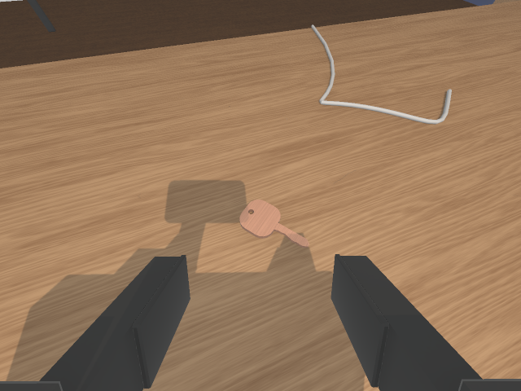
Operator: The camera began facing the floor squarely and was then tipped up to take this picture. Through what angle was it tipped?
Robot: 33°.
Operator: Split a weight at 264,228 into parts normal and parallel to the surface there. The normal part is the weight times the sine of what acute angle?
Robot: 90°.
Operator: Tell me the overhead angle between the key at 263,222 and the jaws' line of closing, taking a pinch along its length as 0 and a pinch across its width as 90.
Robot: 32°.
